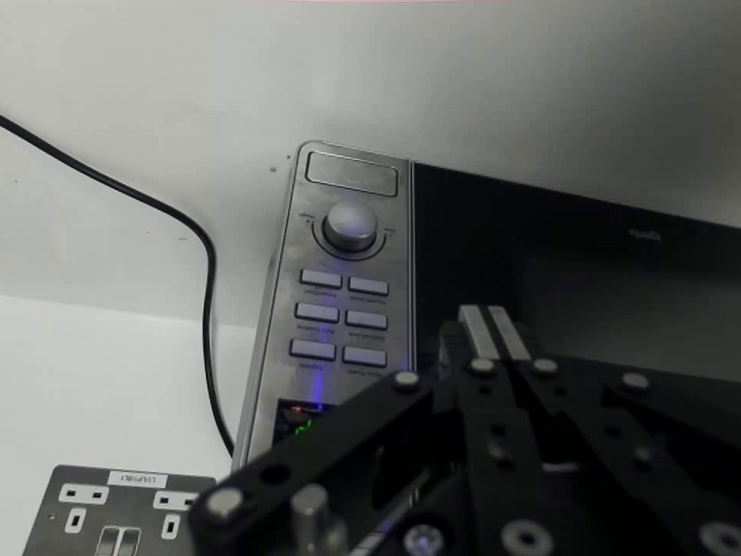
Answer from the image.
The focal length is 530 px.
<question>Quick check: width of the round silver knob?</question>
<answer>31 mm</answer>
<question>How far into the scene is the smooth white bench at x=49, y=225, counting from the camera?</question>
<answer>456 mm</answer>
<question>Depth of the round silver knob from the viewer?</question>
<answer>305 mm</answer>
